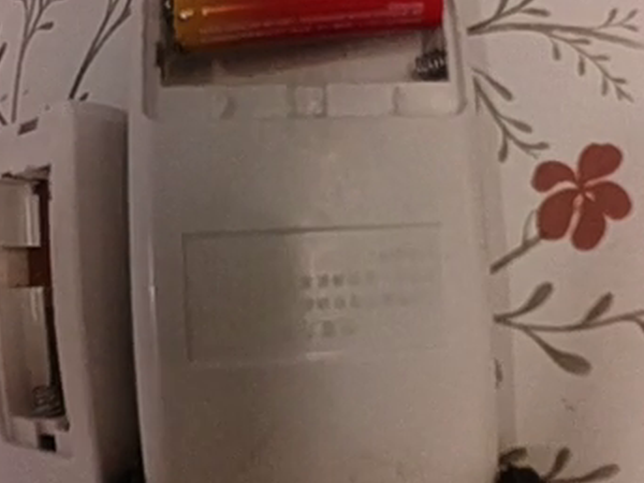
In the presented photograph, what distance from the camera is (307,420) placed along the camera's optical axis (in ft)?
0.282

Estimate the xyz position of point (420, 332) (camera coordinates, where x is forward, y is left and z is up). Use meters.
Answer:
(0.088, -0.014, -0.013)

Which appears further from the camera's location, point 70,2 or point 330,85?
point 70,2

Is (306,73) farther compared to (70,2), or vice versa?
(70,2)

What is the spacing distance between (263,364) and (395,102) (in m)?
0.042

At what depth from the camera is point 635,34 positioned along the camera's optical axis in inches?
3.94

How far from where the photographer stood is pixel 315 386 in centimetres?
8.6

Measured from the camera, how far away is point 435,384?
0.088 m

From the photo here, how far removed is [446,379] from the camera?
0.088 meters

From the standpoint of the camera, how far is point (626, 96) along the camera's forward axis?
101 mm

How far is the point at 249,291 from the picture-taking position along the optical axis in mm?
86

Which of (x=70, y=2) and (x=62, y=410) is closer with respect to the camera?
(x=62, y=410)

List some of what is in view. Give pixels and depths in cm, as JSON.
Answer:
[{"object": "pale grey plastic remote control", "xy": [315, 337], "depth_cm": 8.7}]

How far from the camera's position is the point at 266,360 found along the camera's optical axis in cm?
8.6

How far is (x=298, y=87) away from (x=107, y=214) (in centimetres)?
4.0

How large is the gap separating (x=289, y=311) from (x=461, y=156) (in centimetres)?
3.3

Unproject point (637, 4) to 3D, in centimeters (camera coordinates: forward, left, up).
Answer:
(10.0, -5.7, 4.2)

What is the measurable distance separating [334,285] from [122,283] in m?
0.038
